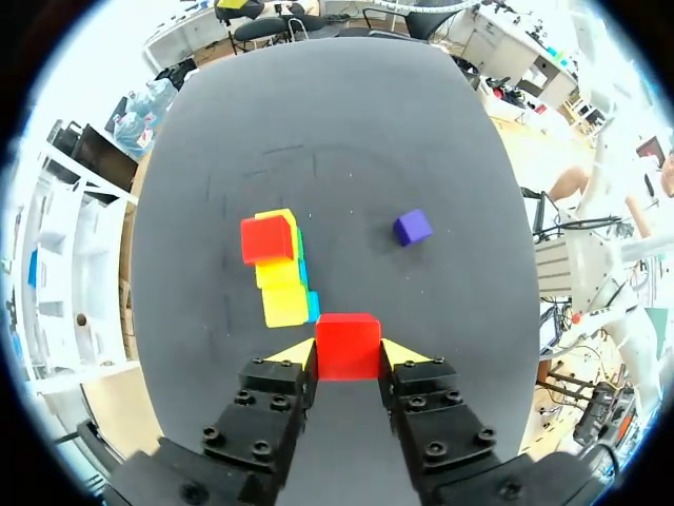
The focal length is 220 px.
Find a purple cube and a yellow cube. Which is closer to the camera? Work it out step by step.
Purple cube: pixel (413, 229), depth ≈ 23.4 cm
Yellow cube: pixel (286, 308), depth ≈ 16.1 cm
Comparison: 16.1 < 23.4
Answer: yellow cube
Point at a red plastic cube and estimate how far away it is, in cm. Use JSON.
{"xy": [268, 236], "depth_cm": 14.1}
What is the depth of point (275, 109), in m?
0.293
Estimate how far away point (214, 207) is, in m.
0.264
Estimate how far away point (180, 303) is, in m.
0.242
